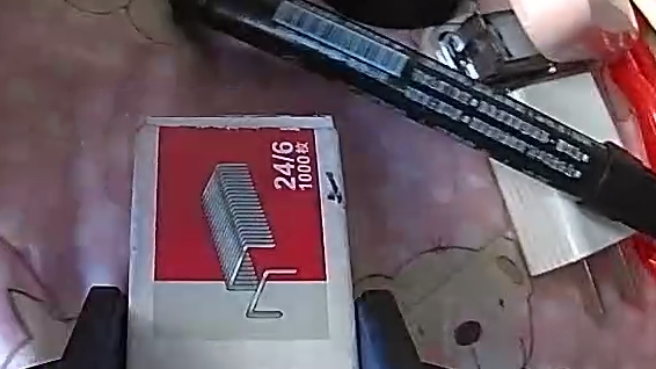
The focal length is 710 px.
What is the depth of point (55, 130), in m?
0.141
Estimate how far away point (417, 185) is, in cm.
16.0
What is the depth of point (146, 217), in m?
0.125
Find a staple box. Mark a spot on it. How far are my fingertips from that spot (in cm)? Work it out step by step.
Where the fingertips would meet: pixel (236, 308), depth ≈ 13.1 cm
Staple box: pixel (242, 318), depth ≈ 11.4 cm
Ahead = object depth - fingertip depth = 11.4 - 13.1 = -1.7 cm
Right of the fingertips ≈ 0.1 cm
Down from the fingertips ≈ -0.3 cm
Straight-line distance = sqrt(ahead^2 + right^2 + down^2) = sqrt((-1.7)^2 + 0.1^2 + (-0.3)^2) = 1.7 cm
